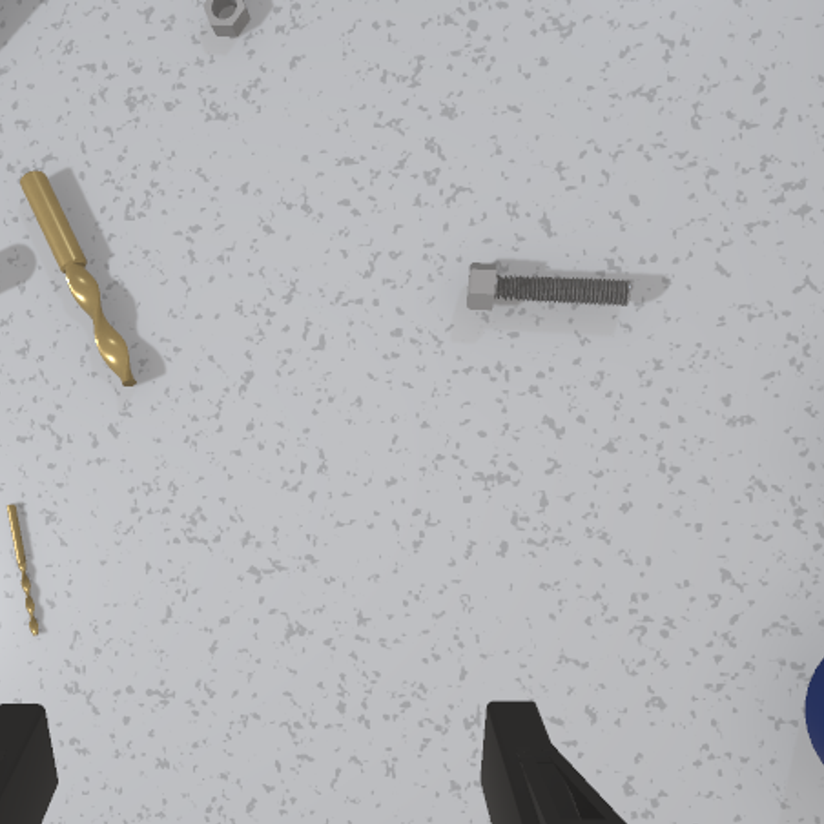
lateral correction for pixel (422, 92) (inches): 1.9 right
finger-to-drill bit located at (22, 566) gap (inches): 9.0
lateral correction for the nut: left
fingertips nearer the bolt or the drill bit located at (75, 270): bolt
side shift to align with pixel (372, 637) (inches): 1.2 right
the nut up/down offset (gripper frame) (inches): 5.6 up
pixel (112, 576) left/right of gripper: left
